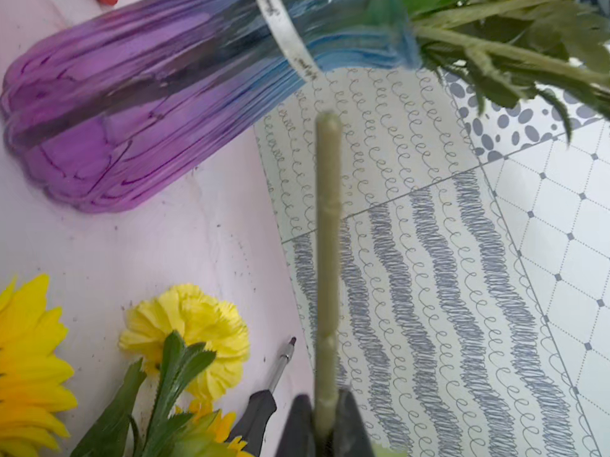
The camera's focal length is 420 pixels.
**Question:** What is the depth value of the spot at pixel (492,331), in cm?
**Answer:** Approx. 47.2 centimeters.

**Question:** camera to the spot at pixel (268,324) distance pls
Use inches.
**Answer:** Approx. 17.4 inches.

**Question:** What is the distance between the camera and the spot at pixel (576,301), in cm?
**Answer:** Approx. 44.4 centimeters.

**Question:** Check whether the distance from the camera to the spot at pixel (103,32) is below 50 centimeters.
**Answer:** Yes.

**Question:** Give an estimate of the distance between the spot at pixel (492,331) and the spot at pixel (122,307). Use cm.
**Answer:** Approx. 38.5 centimeters.

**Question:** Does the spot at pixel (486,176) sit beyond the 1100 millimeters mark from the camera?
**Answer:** No.

